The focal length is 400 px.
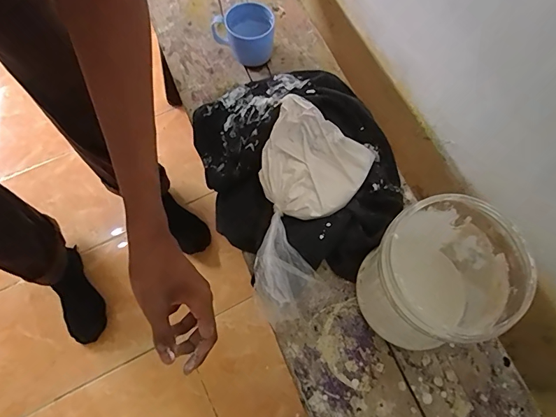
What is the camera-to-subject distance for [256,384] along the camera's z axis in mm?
928

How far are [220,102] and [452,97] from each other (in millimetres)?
351

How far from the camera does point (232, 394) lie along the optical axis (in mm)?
916

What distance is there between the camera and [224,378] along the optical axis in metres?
0.930

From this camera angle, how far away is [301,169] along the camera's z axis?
1.795 feet

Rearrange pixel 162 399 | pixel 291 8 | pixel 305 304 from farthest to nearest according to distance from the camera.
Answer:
pixel 162 399 > pixel 291 8 > pixel 305 304

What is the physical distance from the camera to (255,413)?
90.0cm

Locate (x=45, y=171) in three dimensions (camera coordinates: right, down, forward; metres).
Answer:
(-0.634, -0.102, 1.135)

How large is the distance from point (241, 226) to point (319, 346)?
190mm

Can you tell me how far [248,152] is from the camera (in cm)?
55.2

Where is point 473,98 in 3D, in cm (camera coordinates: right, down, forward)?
(28.3, -16.0, 57.0)

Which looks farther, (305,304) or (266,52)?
(266,52)

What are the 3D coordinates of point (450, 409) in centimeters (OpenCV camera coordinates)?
(20.3, 23.7, 46.5)

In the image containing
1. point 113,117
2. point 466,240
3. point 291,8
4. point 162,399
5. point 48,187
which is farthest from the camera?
point 48,187

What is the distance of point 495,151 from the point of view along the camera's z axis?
22.71 inches

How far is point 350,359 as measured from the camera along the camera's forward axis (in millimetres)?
488

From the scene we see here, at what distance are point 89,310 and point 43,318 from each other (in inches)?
4.45

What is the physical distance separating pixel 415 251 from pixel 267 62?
15.12 inches

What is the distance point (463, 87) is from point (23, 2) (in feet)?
1.962

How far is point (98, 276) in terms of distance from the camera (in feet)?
3.290

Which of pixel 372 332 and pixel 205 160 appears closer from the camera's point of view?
pixel 372 332

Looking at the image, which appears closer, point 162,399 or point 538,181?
point 538,181

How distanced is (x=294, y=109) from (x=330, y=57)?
0.592 ft
